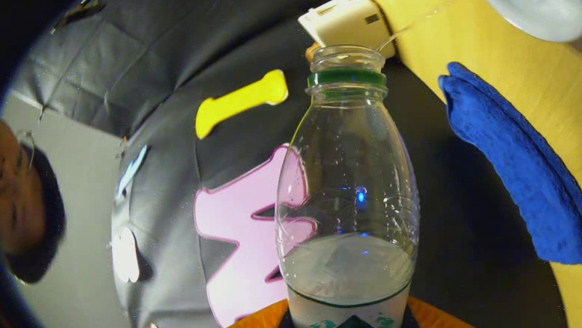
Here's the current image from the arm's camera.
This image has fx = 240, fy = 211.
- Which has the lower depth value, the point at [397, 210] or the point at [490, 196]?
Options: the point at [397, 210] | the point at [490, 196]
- the point at [397, 210]
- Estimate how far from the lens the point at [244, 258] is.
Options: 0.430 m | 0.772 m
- 0.430 m
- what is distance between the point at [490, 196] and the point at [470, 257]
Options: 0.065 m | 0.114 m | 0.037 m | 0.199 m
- 0.114 m
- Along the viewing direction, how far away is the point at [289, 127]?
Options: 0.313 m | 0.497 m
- 0.497 m
